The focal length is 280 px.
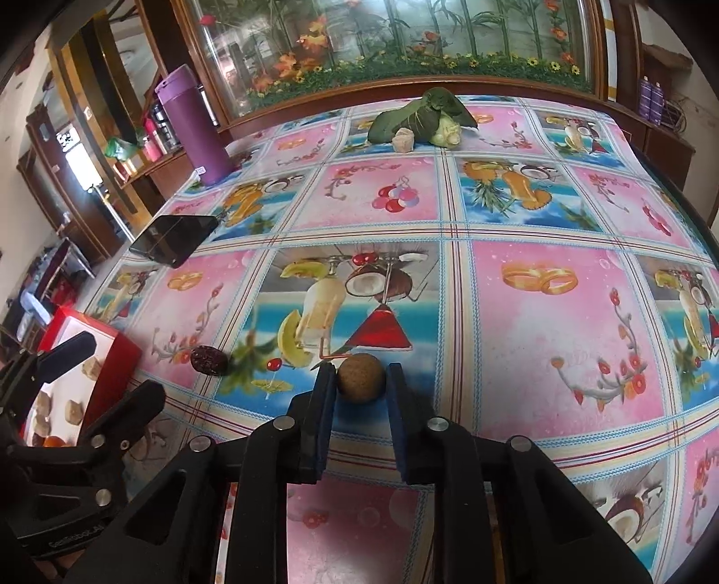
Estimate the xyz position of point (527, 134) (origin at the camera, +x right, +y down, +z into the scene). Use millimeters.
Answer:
(228, -223, 269)

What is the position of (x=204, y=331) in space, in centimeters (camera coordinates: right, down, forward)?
(-11.0, 2.3, 17.7)

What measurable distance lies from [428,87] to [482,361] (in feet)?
3.622

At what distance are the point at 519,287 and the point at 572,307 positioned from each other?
3.6 cm

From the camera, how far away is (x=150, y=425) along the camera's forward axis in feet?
0.443

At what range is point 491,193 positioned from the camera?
0.665 feet

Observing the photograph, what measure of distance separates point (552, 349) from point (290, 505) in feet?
0.486

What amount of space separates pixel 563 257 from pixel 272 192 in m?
0.292

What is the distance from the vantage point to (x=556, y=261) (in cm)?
14.6

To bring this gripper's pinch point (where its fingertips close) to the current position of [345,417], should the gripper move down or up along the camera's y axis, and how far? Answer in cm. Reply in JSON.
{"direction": "down", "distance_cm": 1.8}

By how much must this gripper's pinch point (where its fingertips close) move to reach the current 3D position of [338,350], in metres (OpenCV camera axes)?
(-0.011, -0.010, 0.016)

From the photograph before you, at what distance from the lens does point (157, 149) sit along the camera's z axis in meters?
1.171

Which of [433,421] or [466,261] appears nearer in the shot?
[433,421]

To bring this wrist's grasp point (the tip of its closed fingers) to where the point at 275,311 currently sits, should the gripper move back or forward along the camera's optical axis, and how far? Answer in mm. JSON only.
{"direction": "forward", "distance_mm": 44}

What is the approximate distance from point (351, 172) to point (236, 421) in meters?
0.257

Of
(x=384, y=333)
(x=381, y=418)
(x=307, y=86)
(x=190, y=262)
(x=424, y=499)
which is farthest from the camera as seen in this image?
(x=307, y=86)

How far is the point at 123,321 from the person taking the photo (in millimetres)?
218

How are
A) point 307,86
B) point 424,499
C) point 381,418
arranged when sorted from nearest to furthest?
point 424,499, point 381,418, point 307,86

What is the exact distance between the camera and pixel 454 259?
0.165m

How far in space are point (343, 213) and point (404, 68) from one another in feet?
3.524

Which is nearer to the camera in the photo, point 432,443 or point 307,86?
point 432,443

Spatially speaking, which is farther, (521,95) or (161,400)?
(521,95)

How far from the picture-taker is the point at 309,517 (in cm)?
9.3

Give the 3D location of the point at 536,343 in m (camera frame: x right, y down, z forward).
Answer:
(0.092, 0.022, 0.119)

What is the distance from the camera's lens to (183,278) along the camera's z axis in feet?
0.745

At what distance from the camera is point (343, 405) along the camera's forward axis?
12.5cm

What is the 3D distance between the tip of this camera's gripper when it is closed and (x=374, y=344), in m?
0.020
